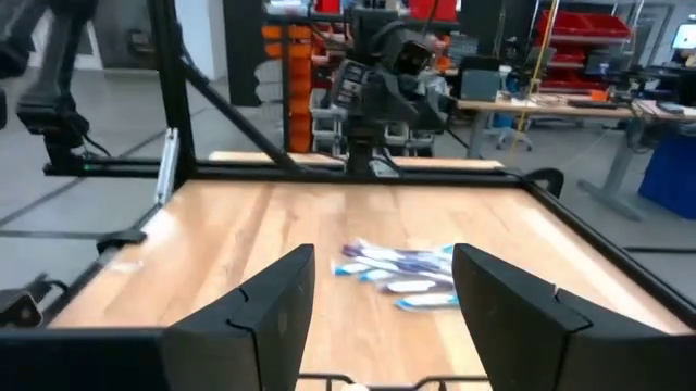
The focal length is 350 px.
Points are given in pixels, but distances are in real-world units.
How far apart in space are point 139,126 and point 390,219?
395.0cm

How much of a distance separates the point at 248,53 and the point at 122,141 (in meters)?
1.68

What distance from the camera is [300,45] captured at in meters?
2.47

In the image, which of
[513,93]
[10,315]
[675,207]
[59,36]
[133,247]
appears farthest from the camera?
[675,207]

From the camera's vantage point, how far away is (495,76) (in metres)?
2.22

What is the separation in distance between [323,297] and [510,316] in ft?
1.23

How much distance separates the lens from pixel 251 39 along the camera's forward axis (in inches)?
156.30

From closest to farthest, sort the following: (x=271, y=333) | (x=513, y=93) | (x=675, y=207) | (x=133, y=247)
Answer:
(x=271, y=333) < (x=133, y=247) < (x=513, y=93) < (x=675, y=207)

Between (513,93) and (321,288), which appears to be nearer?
(321,288)

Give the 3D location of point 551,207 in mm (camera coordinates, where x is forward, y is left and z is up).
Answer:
(677, -392, -22)

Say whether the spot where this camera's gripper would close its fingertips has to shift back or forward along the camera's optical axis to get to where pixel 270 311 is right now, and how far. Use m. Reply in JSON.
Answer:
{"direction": "back", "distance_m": 0.044}

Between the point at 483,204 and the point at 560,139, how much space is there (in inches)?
171.77

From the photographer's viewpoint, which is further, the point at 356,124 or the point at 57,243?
the point at 57,243

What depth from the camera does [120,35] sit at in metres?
4.85

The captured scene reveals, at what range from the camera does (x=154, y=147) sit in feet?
10.87

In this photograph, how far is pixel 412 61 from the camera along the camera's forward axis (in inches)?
18.29

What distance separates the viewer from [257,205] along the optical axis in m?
0.64

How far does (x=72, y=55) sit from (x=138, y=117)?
3885mm

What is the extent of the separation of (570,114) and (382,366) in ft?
8.12

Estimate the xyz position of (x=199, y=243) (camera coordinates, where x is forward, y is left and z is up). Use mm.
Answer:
(519, 223, -70)

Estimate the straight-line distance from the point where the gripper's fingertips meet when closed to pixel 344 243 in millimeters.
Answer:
433

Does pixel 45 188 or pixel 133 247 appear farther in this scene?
pixel 45 188

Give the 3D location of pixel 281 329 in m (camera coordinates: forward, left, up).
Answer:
(0.071, 0.014, -0.027)

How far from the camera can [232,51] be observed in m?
4.12

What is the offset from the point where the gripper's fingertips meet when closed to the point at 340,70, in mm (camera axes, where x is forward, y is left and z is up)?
(333, 22, 179)

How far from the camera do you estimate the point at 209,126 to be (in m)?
3.77

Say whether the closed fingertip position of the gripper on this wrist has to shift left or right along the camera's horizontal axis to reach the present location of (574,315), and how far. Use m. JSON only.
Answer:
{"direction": "right", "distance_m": 0.029}
